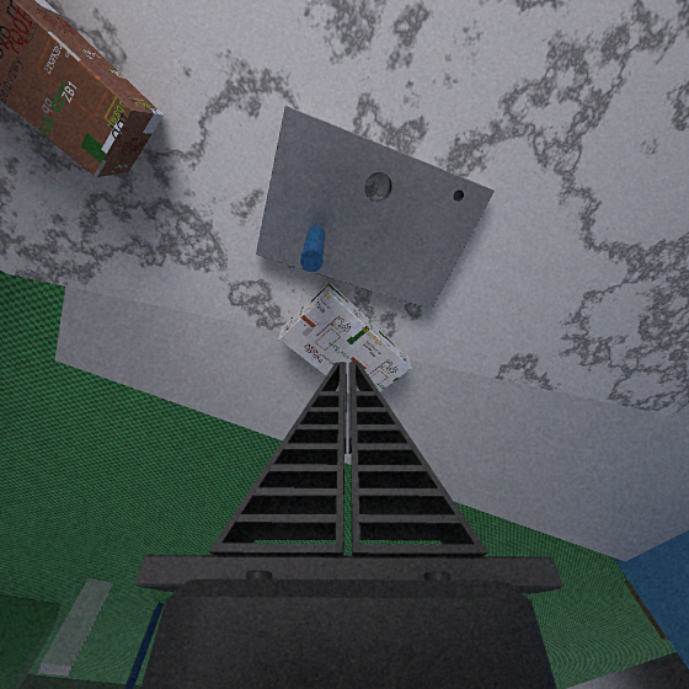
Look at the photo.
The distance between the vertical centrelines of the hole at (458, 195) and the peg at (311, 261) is 9.2 cm.
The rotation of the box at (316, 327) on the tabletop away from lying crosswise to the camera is 46°.
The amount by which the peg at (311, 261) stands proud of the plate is 5.5 cm.
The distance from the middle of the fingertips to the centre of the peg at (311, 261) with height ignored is 2.5 cm.
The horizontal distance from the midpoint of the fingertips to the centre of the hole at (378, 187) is 5.3 cm.
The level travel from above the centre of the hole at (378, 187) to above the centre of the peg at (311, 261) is 4.8 cm.
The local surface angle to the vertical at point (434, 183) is 90°.
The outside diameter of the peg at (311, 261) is 1.1 cm.
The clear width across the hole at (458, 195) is 0.7 cm.
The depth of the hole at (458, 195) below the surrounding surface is 0.9 cm.
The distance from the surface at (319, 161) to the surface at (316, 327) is 10.6 cm.
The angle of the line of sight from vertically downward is 32°.
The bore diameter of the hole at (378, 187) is 1.7 cm.
